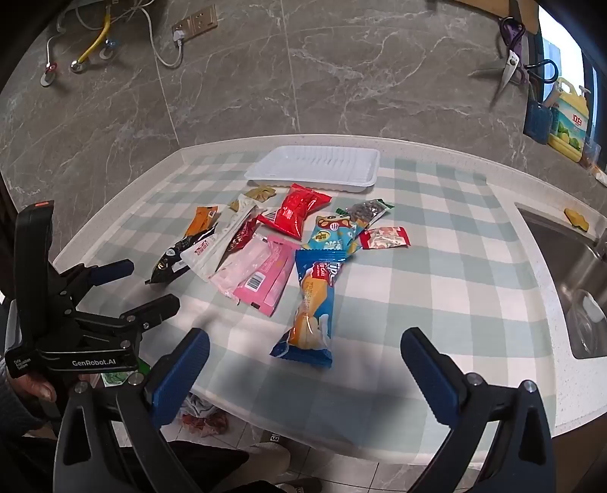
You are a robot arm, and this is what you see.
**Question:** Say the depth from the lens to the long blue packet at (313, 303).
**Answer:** 0.223 meters

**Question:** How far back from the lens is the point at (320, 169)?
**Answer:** 0.511 meters

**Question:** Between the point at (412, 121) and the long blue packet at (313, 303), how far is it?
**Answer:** 0.494 meters

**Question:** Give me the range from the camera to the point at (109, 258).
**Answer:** 0.380 meters

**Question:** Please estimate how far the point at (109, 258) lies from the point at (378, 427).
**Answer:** 0.563 meters

